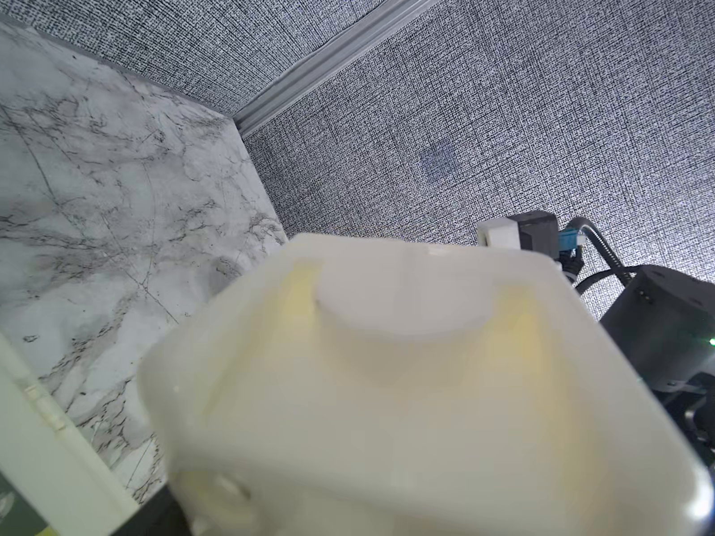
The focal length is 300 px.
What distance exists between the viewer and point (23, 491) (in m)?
0.133

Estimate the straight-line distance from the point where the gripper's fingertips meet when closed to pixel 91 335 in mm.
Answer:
276

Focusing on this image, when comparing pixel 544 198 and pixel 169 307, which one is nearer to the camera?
pixel 169 307

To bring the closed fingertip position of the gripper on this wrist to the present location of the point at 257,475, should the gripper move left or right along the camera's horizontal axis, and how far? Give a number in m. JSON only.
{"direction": "left", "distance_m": 0.019}

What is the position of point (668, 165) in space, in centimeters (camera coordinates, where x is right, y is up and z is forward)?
(54.7, 16.9, 52.5)

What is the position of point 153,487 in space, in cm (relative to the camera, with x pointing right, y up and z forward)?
(-17.3, -17.4, 25.2)

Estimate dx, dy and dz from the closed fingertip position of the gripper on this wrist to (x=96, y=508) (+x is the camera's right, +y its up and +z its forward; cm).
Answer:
(-13.6, -6.4, 5.9)

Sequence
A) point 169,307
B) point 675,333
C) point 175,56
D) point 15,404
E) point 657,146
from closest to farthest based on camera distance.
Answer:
1. point 15,404
2. point 675,333
3. point 169,307
4. point 175,56
5. point 657,146

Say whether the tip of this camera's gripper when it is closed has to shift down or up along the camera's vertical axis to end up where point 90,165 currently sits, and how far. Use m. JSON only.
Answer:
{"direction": "up", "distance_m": 0.149}

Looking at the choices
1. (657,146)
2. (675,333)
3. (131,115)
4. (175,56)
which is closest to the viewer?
(675,333)

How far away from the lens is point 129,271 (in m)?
0.304

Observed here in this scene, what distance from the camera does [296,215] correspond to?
0.697 m

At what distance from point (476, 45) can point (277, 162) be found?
447mm

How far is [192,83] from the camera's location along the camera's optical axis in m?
0.502

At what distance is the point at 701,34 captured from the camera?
48.6 cm

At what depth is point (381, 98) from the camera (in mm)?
609

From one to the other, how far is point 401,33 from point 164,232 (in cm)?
53.8

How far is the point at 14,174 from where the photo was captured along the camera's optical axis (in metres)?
0.248

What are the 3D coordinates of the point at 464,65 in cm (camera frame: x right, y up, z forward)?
(20.1, 35.5, 56.7)

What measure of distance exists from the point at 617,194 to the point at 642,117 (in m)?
0.124

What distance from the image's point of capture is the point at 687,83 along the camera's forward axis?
50.0 centimetres

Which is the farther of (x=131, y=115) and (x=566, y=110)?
(x=566, y=110)

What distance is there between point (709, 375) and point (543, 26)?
581mm

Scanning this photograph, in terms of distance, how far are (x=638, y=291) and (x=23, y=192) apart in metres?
0.459

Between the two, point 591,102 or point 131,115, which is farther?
point 591,102

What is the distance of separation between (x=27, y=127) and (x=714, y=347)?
526 mm

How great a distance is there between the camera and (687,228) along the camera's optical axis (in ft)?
1.760
